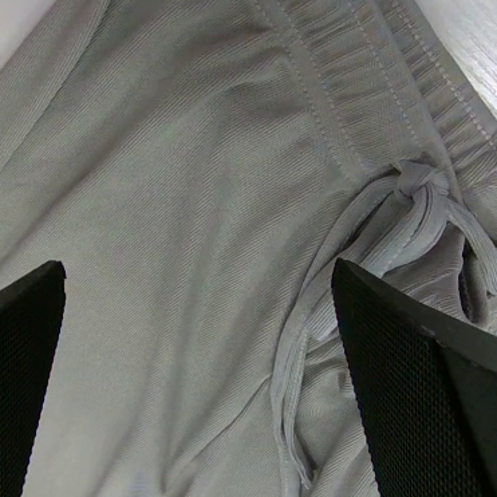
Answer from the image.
To separate the knotted drawstring at pixel 411,204 from the gripper, is it good advice to move the knotted drawstring at pixel 411,204 toward the camera image's left? No.
Which vertical edge of the picture, right or left, is furthest from the knotted drawstring at pixel 411,204? Left.
